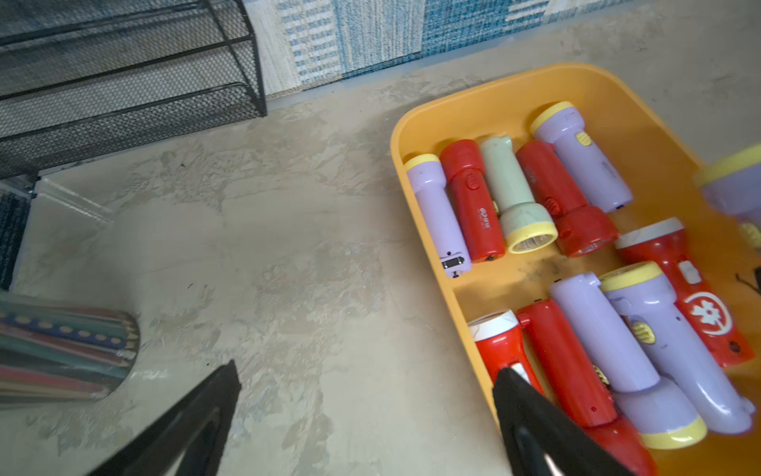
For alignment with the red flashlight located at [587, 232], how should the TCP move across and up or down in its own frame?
7.9 inches to the right / 0.9 inches down.
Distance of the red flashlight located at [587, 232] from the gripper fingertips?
10.1 inches.
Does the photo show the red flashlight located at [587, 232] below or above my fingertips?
Above.
